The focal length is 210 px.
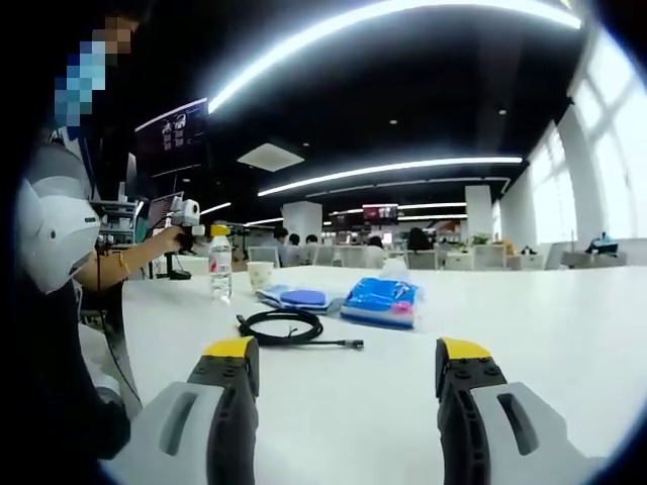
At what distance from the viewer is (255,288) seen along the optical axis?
0.56 metres

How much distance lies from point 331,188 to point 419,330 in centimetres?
498.7

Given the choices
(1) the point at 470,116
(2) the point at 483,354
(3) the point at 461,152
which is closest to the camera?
(2) the point at 483,354

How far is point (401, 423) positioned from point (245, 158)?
412.3 cm

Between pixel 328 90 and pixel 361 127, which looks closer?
pixel 328 90

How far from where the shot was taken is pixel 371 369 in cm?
20.2

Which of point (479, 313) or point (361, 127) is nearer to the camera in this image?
point (479, 313)

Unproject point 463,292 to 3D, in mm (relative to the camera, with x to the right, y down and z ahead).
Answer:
(369, 139, 558)

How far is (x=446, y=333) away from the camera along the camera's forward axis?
28.0 cm

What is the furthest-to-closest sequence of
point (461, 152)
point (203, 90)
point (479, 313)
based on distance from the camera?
point (461, 152), point (203, 90), point (479, 313)

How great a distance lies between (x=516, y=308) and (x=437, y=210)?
506.4 cm

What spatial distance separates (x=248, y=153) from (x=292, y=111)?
1.23 meters

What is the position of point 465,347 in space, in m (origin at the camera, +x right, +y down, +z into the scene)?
(0.063, 0.051, 0.086)

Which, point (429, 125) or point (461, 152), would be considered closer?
point (429, 125)

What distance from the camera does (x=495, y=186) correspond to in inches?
160.36

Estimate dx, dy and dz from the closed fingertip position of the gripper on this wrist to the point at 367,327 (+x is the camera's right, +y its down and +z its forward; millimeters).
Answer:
(34, 79, 205)

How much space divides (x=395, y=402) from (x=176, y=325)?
33.5 centimetres

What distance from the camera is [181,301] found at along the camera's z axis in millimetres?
392

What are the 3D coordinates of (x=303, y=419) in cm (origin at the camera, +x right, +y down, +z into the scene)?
(-2.7, 13.1, 12.1)

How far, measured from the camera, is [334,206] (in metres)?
5.29

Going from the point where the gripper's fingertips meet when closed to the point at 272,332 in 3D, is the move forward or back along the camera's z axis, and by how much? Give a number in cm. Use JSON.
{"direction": "forward", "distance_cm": 16.5}

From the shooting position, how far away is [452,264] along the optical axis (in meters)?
2.72

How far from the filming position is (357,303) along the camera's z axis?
0.37 meters

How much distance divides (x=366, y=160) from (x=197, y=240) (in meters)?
4.08

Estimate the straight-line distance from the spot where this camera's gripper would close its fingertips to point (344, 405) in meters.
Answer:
0.08

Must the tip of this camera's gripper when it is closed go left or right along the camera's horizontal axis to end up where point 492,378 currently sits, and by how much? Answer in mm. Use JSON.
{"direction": "right", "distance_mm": 50}

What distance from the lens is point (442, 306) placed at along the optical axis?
430mm
